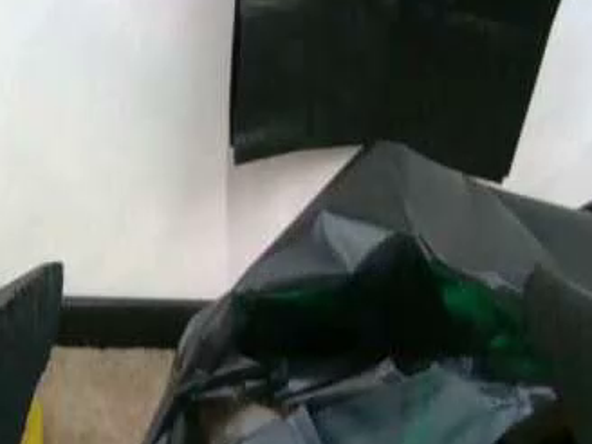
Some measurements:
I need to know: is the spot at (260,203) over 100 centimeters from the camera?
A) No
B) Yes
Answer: A
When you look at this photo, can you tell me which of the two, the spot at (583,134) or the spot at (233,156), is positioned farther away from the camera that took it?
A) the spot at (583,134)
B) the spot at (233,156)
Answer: A
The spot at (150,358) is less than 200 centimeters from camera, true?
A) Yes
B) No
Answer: A
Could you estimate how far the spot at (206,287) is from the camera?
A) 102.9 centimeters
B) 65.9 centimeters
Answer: B
